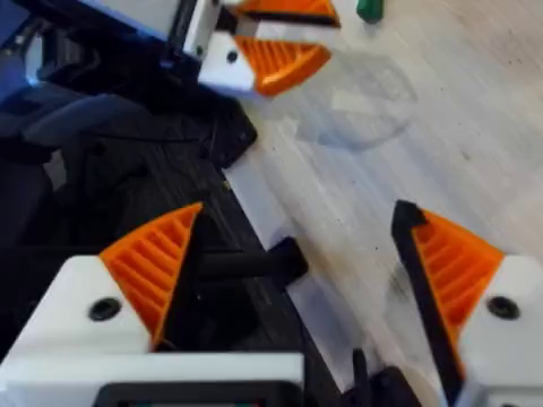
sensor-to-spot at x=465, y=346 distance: 96 millimeters.
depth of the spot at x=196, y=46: 312 millimeters.
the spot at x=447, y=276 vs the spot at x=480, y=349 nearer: The spot at x=480, y=349.
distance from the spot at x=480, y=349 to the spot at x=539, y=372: 12 millimeters.
